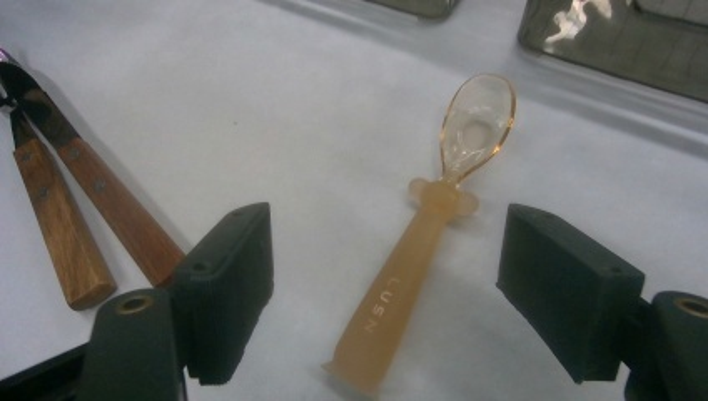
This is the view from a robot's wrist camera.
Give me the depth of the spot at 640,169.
about 14.1 centimeters
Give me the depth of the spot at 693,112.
about 14.7 centimeters
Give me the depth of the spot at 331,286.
about 14.0 centimeters
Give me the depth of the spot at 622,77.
about 15.4 centimeters
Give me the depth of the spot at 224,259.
about 6.9 centimeters
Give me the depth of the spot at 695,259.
about 12.5 centimeters
